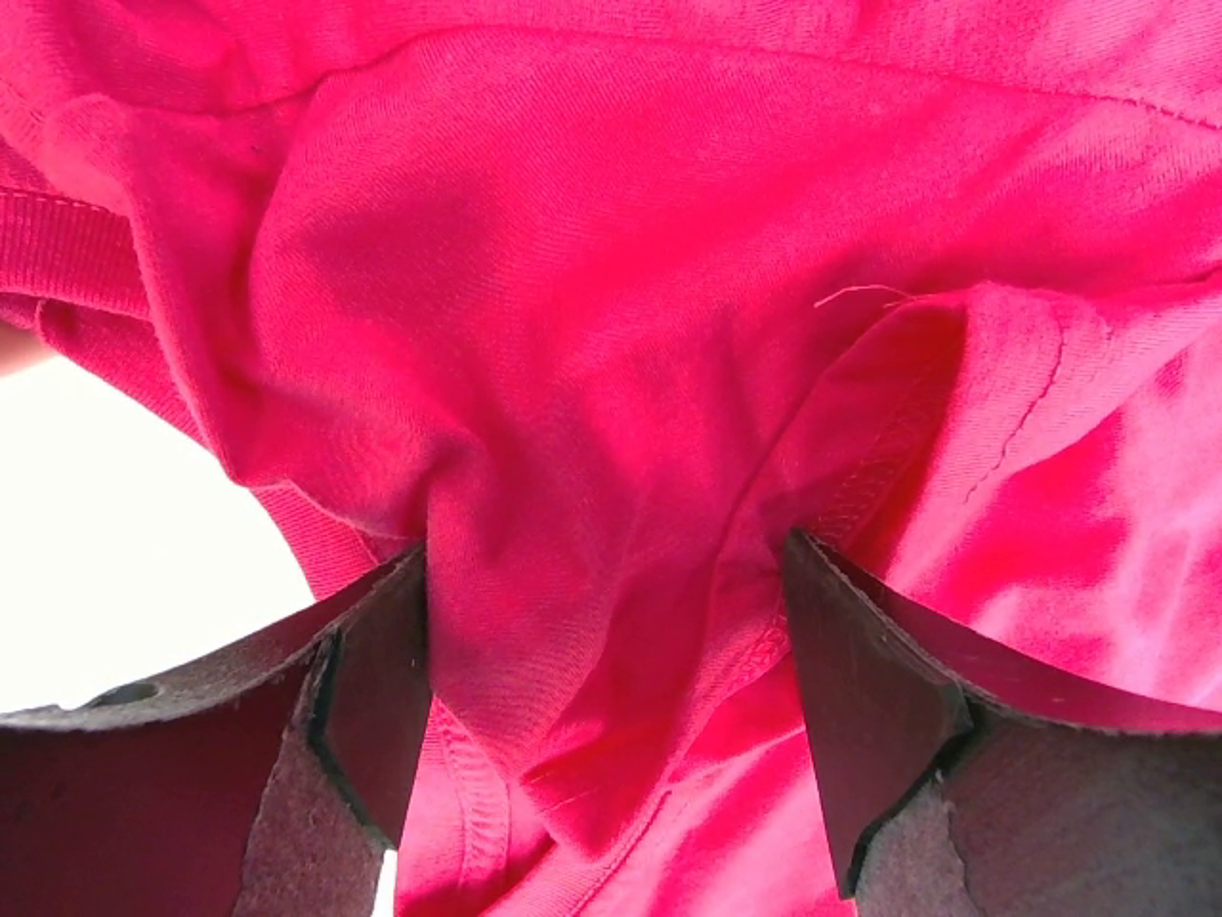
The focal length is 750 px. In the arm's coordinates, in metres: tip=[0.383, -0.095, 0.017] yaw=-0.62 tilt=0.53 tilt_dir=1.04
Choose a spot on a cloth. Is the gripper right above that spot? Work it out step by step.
Cloth: at (583, 297)
Going straight down, the gripper lands at: (613, 555)
Error right in the picture ~ -0.004 m
Error up in the picture ~ 0.051 m
Picture right, in the arm's axes = (cos(yaw), sin(yaw)) = (cos(-0.62), sin(-0.62)) = (0.814, -0.581)
Picture up, in the arm's axes = (-sin(yaw), cos(yaw)) = (0.581, 0.814)
Move = error right * picture right + error up * picture up = -0.004 * (0.814, -0.581) + 0.051 * (0.581, 0.814) = (0.026, 0.044) m
Goal = tip + move = (0.383, -0.095) + (0.026, 0.044) = (0.409, -0.051) m
Distance to move = sqrt(0.026**2 + 0.044**2) = 0.051 m
Lined up (within 0.02 m)? 0.051 >= 0.02, so no
